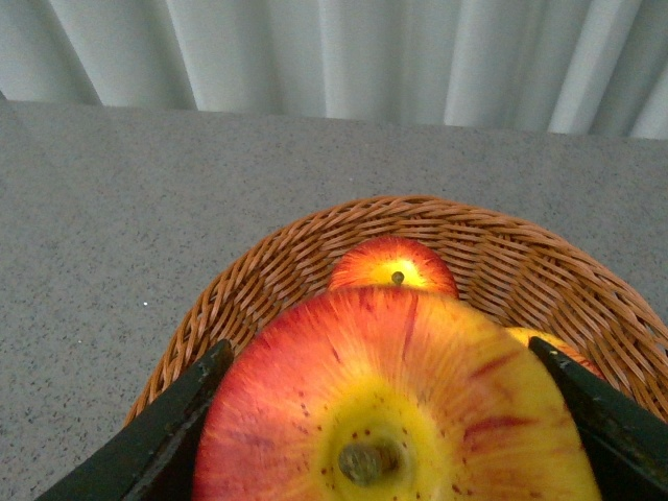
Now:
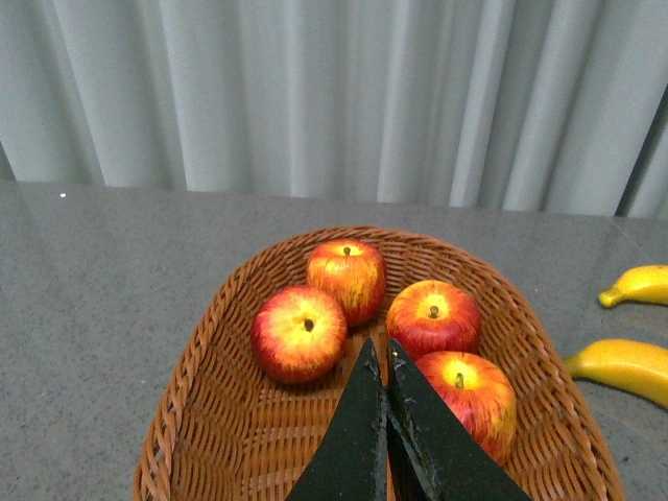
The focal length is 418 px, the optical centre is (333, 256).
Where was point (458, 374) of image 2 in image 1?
out of view
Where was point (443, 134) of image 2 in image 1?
[553, 19]
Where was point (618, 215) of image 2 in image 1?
out of view
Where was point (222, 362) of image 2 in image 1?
hidden
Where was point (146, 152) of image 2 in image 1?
[142, 60]
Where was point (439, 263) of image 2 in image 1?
[537, 269]
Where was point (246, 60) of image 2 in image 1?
out of view
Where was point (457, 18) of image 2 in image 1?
out of view
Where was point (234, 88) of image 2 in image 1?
out of view
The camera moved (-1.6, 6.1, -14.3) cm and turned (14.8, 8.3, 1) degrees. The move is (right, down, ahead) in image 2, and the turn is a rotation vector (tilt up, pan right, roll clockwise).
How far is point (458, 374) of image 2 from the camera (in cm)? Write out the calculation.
Match in image 1: out of view, so can't triangulate
Estimated depth ~ 24.3 cm
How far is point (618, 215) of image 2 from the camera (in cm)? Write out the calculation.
Match in image 1: out of view, so can't triangulate
Estimated depth ~ 62.4 cm
